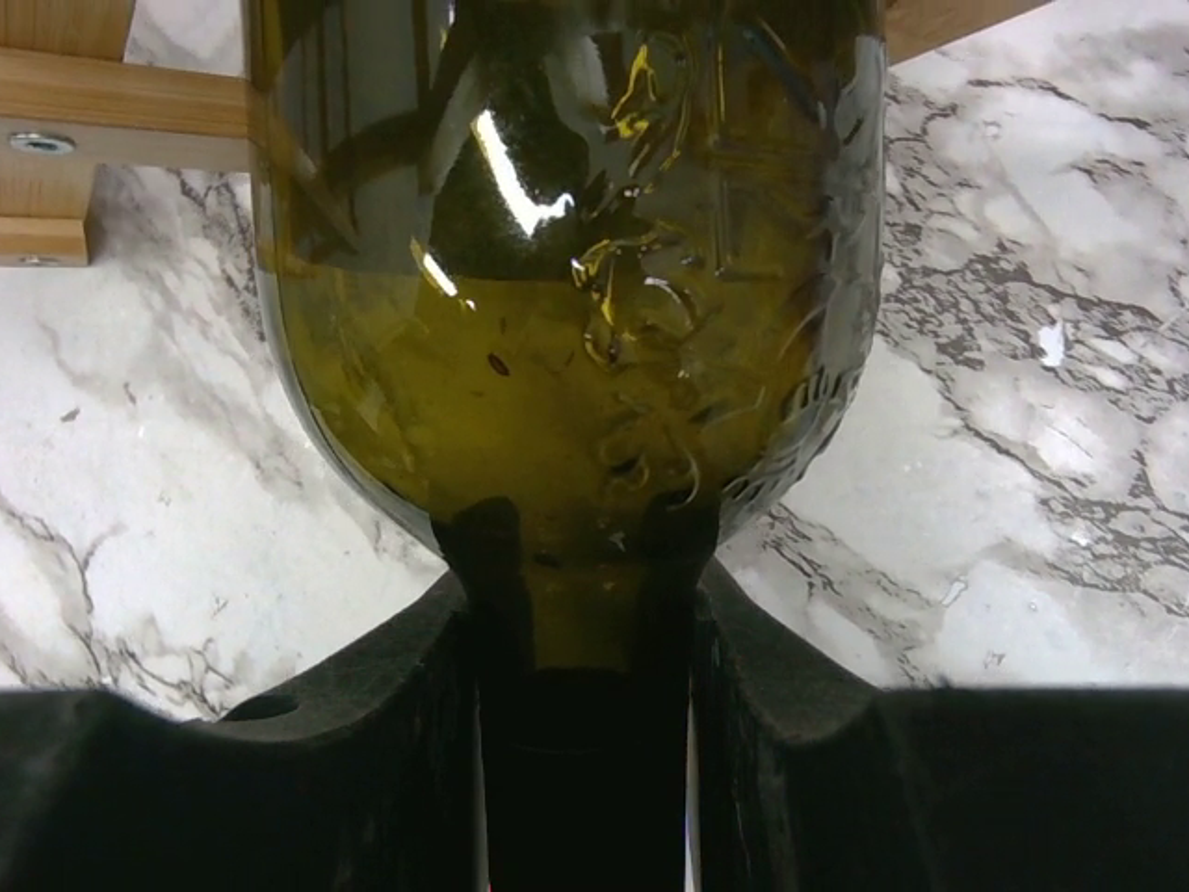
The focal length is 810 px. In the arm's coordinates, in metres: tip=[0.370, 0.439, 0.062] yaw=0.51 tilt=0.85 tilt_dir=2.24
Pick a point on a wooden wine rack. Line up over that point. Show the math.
Wooden wine rack: pixel (12, 91)
Spot straight below the gripper: (598, 553)
Offset right in the picture ≈ -0.065 m
Offset up in the picture ≈ 0.068 m
Picture right, in the arm's axes = (cos(yaw), sin(yaw)) = (cos(0.51), sin(0.51)) = (0.873, 0.488)
Picture up, in the arm's axes = (-sin(yaw), cos(yaw)) = (-0.488, 0.873)
Move = offset right × picture right + offset up × picture up = -0.065 × (0.873, 0.488) + 0.068 × (-0.488, 0.873) = (-0.090, 0.028) m
New position = tip + move = (0.370, 0.439) + (-0.090, 0.028) = (0.280, 0.467) m
Length of the move = √((-0.090)² + 0.028²) = 0.094 m
Lined up before moving (within 0.02 m)? 0.094 ≥ 0.02, so no
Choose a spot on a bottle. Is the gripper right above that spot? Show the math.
Bottle: pixel (571, 177)
Spot straight below the gripper: (598, 553)
Offset right in the picture ≈ 0.012 m, ignoring height (the point only appears left of the landing spot because of the viewpoint)
Offset up in the picture ≈ 0.050 m
Picture right, in the arm's axes = (cos(yaw), sin(yaw)) = (cos(0.51), sin(0.51)) = (0.873, 0.488)
Picture up, in the arm's axes = (-sin(yaw), cos(yaw)) = (-0.488, 0.873)
Move = offset right × picture right + offset up × picture up = 0.012 × (0.873, 0.488) + 0.050 × (-0.488, 0.873) = (-0.014, 0.050) m
New position = tip + move = (0.370, 0.439) + (-0.014, 0.050) = (0.356, 0.489) m
Length of the move = √((-0.014)² + 0.050²) = 0.052 m
Lined up (within 0.02 m)? 0.052 ≥ 0.02, so no
